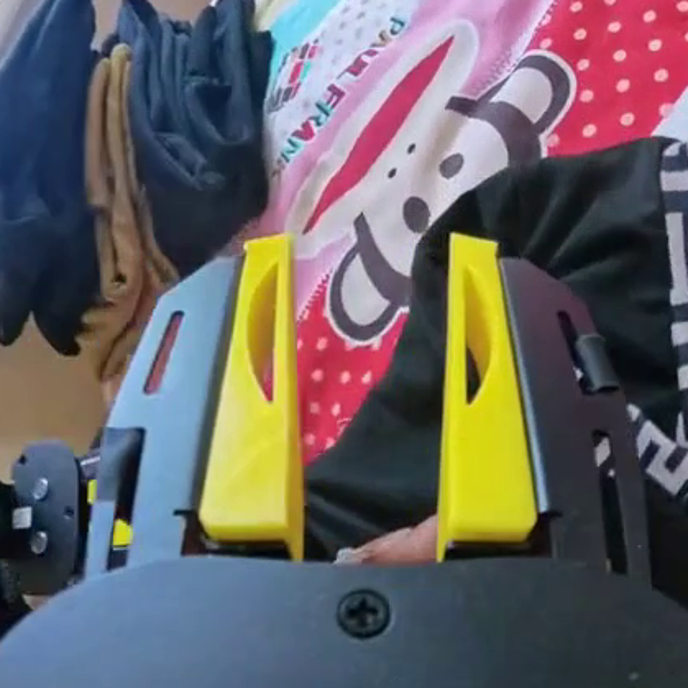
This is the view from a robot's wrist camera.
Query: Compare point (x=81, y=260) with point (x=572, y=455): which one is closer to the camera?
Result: point (x=572, y=455)
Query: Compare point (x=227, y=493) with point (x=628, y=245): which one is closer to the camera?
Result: point (x=227, y=493)
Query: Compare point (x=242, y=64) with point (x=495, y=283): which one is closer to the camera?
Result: point (x=495, y=283)
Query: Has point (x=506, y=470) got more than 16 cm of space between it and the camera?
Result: no
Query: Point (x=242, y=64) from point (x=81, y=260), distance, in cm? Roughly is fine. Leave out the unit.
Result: 23
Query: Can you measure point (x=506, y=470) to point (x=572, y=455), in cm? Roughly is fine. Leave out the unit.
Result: 1
